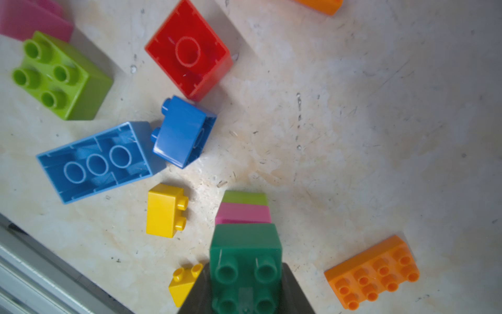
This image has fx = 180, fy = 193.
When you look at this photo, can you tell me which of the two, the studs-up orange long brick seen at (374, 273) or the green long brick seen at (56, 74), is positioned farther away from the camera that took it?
the studs-up orange long brick
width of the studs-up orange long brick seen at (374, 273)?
1.3 inches
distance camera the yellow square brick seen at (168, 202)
4.7 inches
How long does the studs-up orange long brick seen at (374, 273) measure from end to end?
2.4 inches
